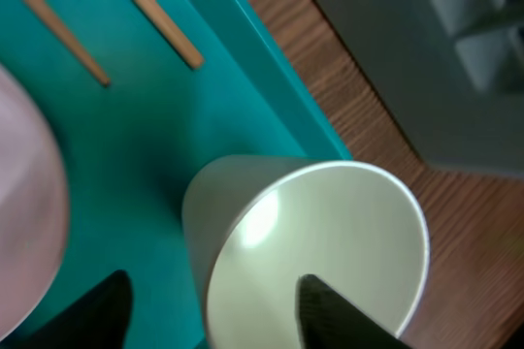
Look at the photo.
To get to the teal tray seen at (147, 174) in this view, which way must the cup seen at (294, 241) slide, left or right? Format: JSON

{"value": "left"}

quick one: in the image, would the teal tray seen at (147, 174) go down or up to get to the cup seen at (294, 241)? Format: JSON

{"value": "down"}

do the fingertips overshoot the cup seen at (294, 241) when the gripper goes 2 cm forward? Format: JSON

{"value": false}

